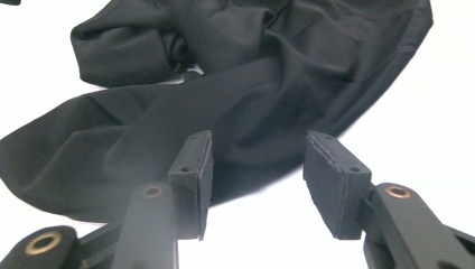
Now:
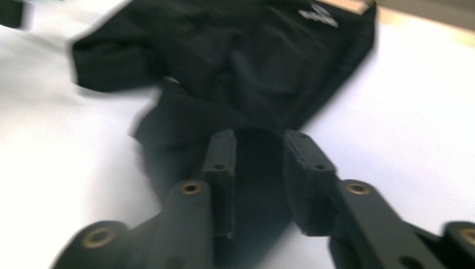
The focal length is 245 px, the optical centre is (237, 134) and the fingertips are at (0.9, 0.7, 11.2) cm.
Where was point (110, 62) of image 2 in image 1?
[120, 51]
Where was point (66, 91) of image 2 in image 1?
[72, 87]
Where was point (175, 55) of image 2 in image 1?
[201, 39]
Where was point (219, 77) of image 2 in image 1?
[255, 60]
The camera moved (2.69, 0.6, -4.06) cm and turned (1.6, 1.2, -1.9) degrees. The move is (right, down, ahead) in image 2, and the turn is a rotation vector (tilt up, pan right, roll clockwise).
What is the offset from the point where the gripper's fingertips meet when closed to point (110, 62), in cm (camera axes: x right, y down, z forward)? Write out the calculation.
Same point in image 1: (120, 51)
Lens distortion: small
Corrected for the turn = (120, 51) rotated by (-1.6, -1.2, 1.9) degrees = (117, 54)
Shift in y = 54 − 62 = -8 px, too small to triangulate
Estimated depth ≈ 21.5 cm
Right of the camera = (x − centre x) × depth ÷ focal length = (110 − 237) × 21.5 ÷ 245 = -11.1 cm
Down from the camera = (y − centre y) × depth ÷ focal length = (62 − 134) × 21.5 ÷ 245 = -6.3 cm
From the fingertips = (right, down, depth) − fingertips = (-11.1, -6.3, 21.5) − (0.9, 0.7, 11.2) = (-12.0, -7.0, 10.3) cm
Is that point where the fingertips would close? no
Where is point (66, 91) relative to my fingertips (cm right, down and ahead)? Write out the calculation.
Same point in image 1: (72, 87)
Lens distortion: small
Corrected for the turn = (72, 87) rotated by (-1.6, -1.2, 1.9) degrees = (67, 88)
Shift in y = 88 − 91 = -3 px, too small to triangulate
Estimated depth ≈ 22.8 cm
Right of the camera ≈ -16.1 cm
Down from the camera ≈ -4.0 cm
From the fingertips = (right, down, depth) − fingertips = (-16.1, -4.0, 22.8) − (0.9, 0.7, 11.2) = (-17.0, -4.7, 11.6) cm
Is that point where the fingertips would close? no
